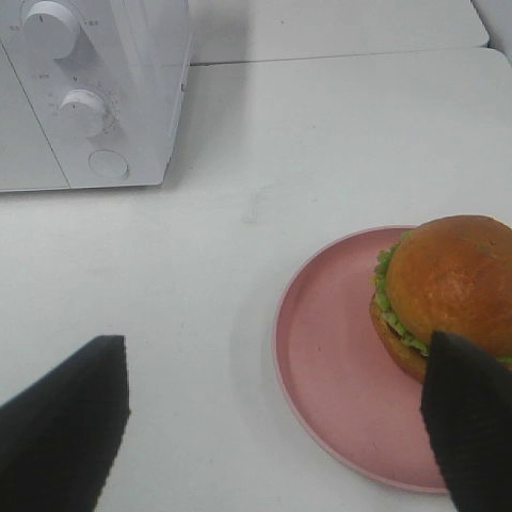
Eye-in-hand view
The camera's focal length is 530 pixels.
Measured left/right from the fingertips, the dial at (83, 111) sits 14.9 centimeters left.
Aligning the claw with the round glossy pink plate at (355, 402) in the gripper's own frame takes 6.3 centimeters right and 17.5 centimeters down.
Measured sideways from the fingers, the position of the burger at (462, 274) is 11.8 centimeters right.
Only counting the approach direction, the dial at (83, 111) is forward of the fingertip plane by 34.9 centimeters.
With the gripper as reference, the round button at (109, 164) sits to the left.
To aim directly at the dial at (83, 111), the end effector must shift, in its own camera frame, up.
